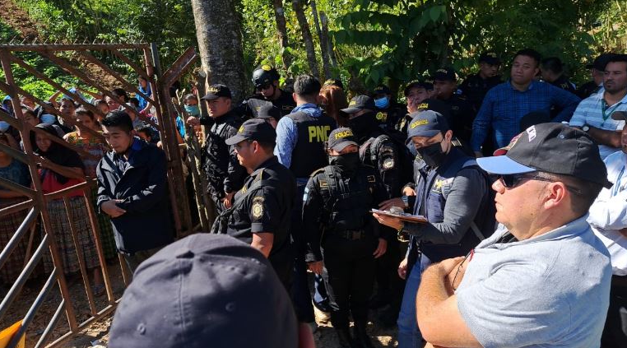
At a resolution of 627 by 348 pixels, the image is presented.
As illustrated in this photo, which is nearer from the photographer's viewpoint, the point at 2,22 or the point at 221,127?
the point at 221,127

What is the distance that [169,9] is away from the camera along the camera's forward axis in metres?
15.2

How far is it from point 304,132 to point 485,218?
188 centimetres

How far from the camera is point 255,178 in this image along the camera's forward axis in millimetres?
3019

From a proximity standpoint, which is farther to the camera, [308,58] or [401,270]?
[308,58]

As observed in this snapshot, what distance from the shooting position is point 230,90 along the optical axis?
18.5 feet

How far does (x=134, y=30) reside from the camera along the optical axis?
15.5 metres

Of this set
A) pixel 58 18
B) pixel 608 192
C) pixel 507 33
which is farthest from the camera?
pixel 58 18

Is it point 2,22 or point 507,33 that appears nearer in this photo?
point 507,33

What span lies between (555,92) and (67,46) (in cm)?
456

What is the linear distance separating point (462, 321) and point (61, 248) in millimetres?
4879

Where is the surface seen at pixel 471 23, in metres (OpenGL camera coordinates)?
(2.05, 1.96, -5.78)

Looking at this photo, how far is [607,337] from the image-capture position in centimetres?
274

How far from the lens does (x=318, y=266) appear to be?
3.58 metres

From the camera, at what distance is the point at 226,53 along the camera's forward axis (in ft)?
18.1

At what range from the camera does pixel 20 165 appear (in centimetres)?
499

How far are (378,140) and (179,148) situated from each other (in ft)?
8.09

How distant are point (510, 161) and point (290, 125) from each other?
2.65m

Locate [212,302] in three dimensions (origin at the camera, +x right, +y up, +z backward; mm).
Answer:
(-191, -243, -841)

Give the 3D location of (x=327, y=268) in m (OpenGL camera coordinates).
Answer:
(0.11, -0.79, -3.70)

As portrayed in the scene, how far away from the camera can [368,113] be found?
456 cm

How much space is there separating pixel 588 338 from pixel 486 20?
4.87m

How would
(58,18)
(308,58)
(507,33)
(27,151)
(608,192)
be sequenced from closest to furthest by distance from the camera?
(608,192), (27,151), (507,33), (308,58), (58,18)
